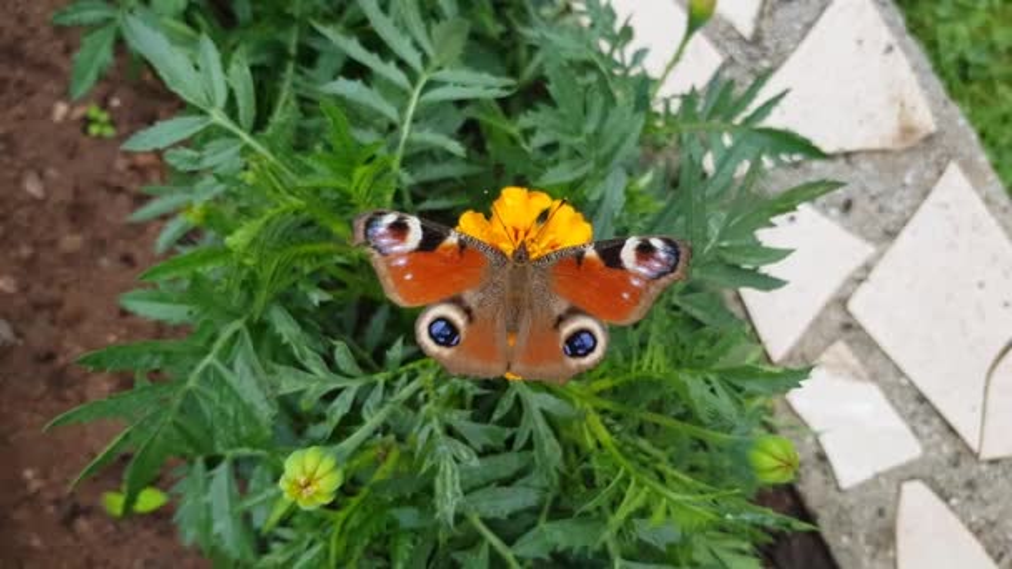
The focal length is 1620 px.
Q: In terms of depth, which comes first from the camera: the butterfly or the surface at (836, 102)? Reply in plain English.
A: That would be the butterfly.
Q: Depth to the white paving stone at (801, 277), please. A rough figure will do. Reply in plain English.
A: Depth: 0.39 m.
Q: Estimate the distance between the camera and the surface at (864, 22). A rough figure will do. Reply in plain English.
A: Close to 0.41 m.
Q: The surface at (576, 355) is how far from the camera? A rough figure will do. Reply in plain English.
A: Approximately 0.26 m.
Q: How far does the camera sit from the surface at (996, 308)? A rough figure will do. Reply in plain English.
A: 0.40 m or so.
Q: Tell me the distance between the butterfly at (516, 293) and the white paving stone at (801, 277). A rough figure will do. Reply in plain English.
A: Approximately 0.14 m.
